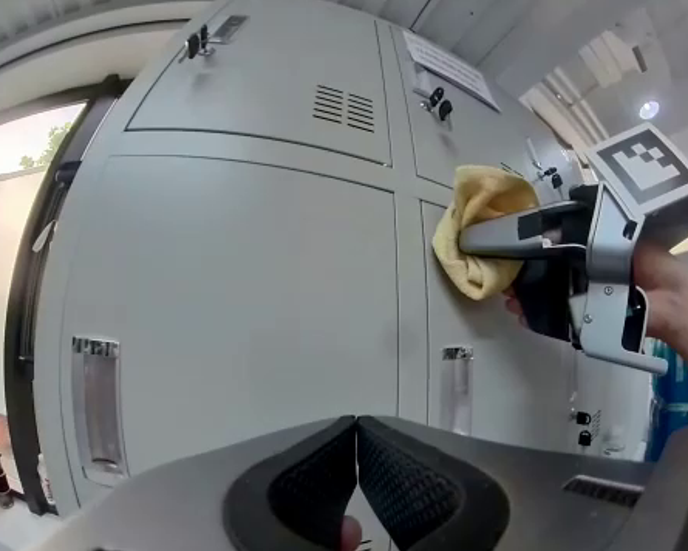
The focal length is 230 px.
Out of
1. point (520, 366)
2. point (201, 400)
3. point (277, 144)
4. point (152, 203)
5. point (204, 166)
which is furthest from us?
point (520, 366)

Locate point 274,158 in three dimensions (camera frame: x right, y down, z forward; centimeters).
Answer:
(-5.9, -10.1, 19.0)

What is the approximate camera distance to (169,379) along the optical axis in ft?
0.41

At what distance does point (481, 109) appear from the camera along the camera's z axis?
0.35 m

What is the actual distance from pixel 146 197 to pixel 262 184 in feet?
0.30

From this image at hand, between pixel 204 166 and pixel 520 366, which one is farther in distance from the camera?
pixel 520 366

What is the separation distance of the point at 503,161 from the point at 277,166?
13.89 inches

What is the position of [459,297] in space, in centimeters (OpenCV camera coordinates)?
(11.5, 2.0, 21.5)

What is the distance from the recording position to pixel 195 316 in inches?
5.53

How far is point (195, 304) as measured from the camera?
0.14 meters

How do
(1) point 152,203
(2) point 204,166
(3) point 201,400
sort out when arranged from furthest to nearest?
(2) point 204,166, (1) point 152,203, (3) point 201,400

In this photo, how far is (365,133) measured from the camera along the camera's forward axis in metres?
0.23

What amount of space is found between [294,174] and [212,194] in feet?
0.22

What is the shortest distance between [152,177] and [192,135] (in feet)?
0.17

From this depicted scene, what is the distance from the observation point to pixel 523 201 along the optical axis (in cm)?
16.8

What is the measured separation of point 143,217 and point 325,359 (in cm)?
17.3

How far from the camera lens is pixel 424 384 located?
0.18 meters

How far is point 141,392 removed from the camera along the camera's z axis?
11.5 cm

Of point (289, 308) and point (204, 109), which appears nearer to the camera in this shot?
point (289, 308)

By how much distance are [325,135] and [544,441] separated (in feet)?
1.56

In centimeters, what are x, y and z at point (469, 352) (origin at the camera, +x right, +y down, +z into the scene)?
(12.3, 7.3, 20.3)

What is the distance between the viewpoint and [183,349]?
0.13m
